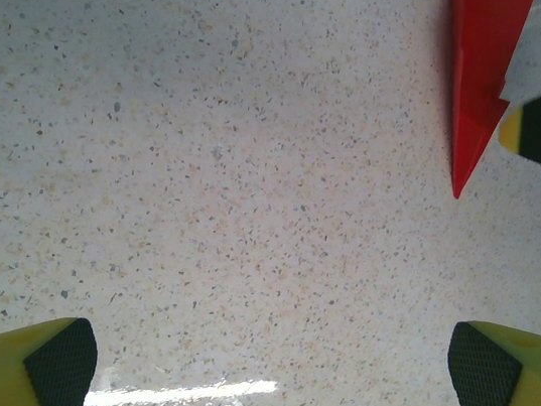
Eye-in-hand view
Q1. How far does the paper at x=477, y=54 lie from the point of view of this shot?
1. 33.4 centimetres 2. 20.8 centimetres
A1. 1.

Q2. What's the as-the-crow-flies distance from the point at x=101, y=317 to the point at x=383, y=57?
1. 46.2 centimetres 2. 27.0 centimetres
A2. 2.

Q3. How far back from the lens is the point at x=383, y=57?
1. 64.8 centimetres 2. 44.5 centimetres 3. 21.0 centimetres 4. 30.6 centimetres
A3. 4.

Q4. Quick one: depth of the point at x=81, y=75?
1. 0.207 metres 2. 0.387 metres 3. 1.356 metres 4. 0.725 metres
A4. 1.

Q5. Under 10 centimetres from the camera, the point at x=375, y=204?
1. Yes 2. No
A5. 2.

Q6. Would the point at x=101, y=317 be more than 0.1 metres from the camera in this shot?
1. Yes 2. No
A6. 1.

